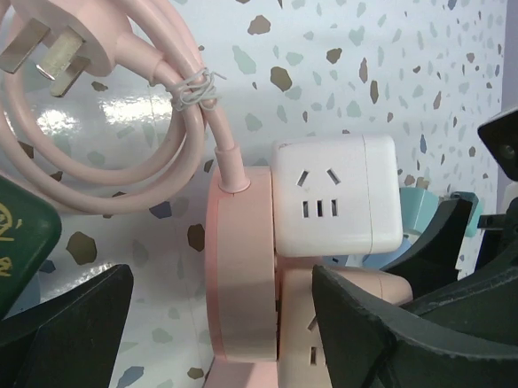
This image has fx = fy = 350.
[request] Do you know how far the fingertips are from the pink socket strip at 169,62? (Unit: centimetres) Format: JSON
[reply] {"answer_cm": 8.4}
